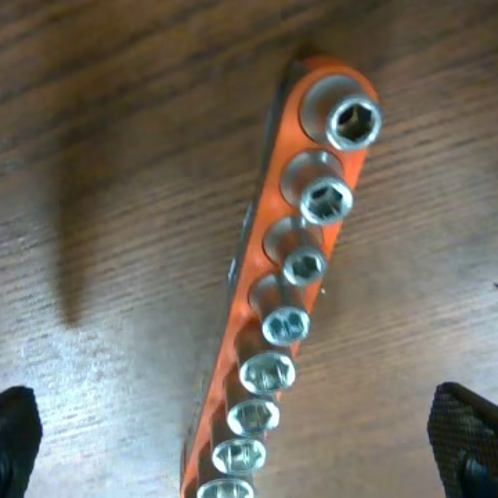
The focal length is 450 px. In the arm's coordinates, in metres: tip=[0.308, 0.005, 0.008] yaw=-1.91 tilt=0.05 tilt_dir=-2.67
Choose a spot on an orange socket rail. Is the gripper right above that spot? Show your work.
Orange socket rail: at (309, 125)
Where the gripper would land: (233, 409)
Error right in the image ~ 0.013 m
Error up in the image ~ 0.057 m
Image right, in the arm's axes = (cos(yaw), sin(yaw)) = (cos(-1.91), sin(-1.91)) = (-0.333, -0.943)
Image up, in the arm's axes = (-sin(yaw), cos(yaw)) = (0.943, -0.333)
Move = error right * image right + error up * image up = 0.013 * (-0.333, -0.943) + 0.057 * (0.943, -0.333) = (0.049, -0.031) m
Target = tip + move = (0.308, 0.005) + (0.049, -0.031) = (0.357, -0.026) m
Length of the move = sqrt(0.049**2 + (-0.031)**2) = 0.058 m
Lined up (within 0.02 m)? 0.058 >= 0.02, so no
